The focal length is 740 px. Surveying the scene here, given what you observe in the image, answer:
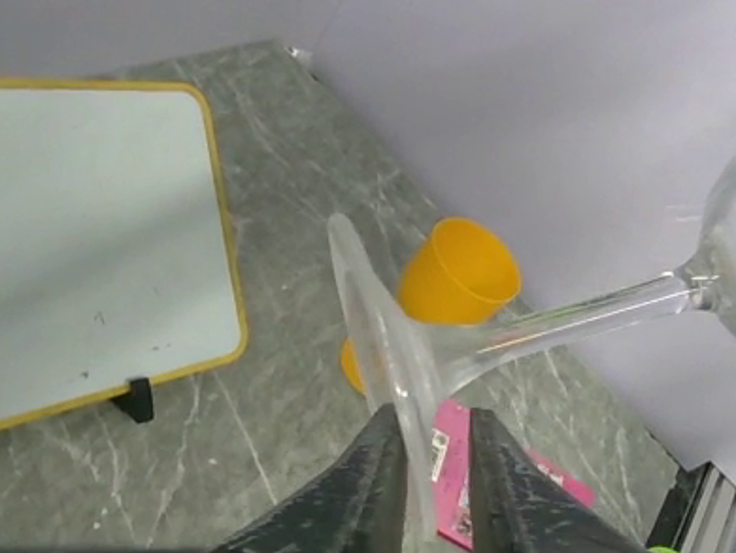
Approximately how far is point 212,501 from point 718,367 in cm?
57.5

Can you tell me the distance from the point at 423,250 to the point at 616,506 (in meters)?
0.369

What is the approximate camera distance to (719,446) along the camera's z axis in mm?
831

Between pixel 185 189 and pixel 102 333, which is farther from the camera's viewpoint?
pixel 185 189

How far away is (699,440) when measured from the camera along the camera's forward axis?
844mm

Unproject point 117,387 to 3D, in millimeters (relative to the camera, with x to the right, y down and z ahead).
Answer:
(-171, 78, 524)

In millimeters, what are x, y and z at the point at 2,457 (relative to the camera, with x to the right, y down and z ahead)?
(-232, 116, 488)

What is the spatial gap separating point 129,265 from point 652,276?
551mm

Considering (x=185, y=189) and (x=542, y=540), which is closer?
(x=542, y=540)

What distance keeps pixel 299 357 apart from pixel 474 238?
184 mm

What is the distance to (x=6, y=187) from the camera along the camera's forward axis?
1.587 feet

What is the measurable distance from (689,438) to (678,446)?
1.9cm

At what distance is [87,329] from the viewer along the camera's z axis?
0.513 metres

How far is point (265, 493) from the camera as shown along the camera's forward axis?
1.826 feet

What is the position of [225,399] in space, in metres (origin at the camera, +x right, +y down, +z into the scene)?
(-0.111, 0.097, 0.592)

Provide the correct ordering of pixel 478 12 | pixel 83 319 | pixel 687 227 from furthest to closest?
1. pixel 478 12
2. pixel 687 227
3. pixel 83 319

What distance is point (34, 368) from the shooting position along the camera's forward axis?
19.24 inches

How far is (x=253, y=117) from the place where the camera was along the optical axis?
0.814m

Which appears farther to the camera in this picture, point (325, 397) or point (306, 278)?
point (306, 278)

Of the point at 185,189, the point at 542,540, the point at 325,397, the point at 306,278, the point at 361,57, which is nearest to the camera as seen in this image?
the point at 542,540

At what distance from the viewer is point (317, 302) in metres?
0.700

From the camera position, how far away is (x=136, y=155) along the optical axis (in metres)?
0.542

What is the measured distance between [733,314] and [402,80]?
775mm
